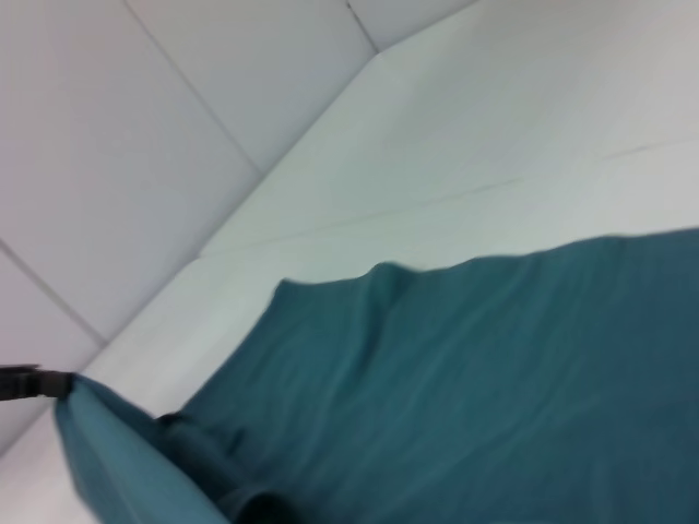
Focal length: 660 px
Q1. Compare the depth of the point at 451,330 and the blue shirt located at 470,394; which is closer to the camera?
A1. The blue shirt located at 470,394, I think.

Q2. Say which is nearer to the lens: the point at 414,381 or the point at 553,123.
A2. The point at 414,381 is nearer the lens.

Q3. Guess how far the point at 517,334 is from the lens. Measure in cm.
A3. That's 41.0 cm.

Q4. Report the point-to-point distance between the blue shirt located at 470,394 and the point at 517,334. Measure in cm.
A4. Just about 5.0 cm.

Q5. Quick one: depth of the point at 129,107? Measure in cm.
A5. It's 97.9 cm away.

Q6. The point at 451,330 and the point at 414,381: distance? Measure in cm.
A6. Around 4.6 cm, point to point.

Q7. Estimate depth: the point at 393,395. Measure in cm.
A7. Its depth is about 43.8 cm.

